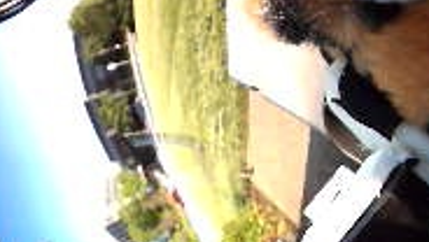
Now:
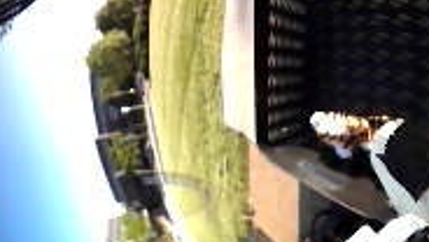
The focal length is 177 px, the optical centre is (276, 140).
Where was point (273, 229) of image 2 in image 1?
[274, 188]
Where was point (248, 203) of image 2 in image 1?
[246, 161]
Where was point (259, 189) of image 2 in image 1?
[259, 146]
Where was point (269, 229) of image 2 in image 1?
[269, 188]
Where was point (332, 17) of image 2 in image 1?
out of view
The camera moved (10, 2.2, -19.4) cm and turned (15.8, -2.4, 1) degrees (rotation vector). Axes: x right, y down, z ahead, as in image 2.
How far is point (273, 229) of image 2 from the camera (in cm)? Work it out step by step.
In image 1: (274, 188)
Lens distortion: too large to triangulate
Estimated depth: about 178.0 cm
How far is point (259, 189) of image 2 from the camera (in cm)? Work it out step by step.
In image 1: (259, 146)
Lens distortion: small
Corrected for the turn = (259, 146) rotated by (-15.8, 2.4, -1) degrees = (266, 197)
Parallax in y = 197 - 189 = 8 px, too small to triangulate
Estimated depth: about 178.5 cm
